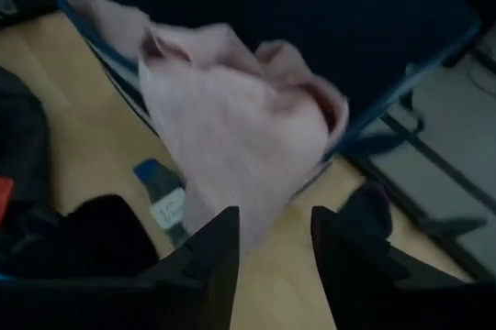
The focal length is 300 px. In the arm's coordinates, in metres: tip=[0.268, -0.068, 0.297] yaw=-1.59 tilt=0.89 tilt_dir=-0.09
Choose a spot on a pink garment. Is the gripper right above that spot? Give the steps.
Pink garment: at (249, 115)
Spot straight below the gripper: (233, 302)
Offset right in the picture: about -0.006 m, after correcting for the viewing angle (in raw pixels, the point is right of the landing spot)
Offset up in the picture: about 0.089 m
Picture right, in the arm's axes = (cos(yaw), sin(yaw)) = (cos(-1.59), sin(-1.59)) = (-0.019, -1.000)
Picture up, in the arm's axes = (-sin(yaw), cos(yaw)) = (1.000, -0.019)
Move = offset right * picture right + offset up * picture up = -0.006 * (-0.019, -1.000) + 0.089 * (1.000, -0.019) = (0.089, 0.004) m
Goal = tip + move = (0.268, -0.068) + (0.089, 0.004) = (0.357, -0.064) m
Length of the move = sqrt(0.089^2 + 0.004^2) = 0.089 m
Lined up (within 0.02 m)? 0.089 >= 0.02, so no
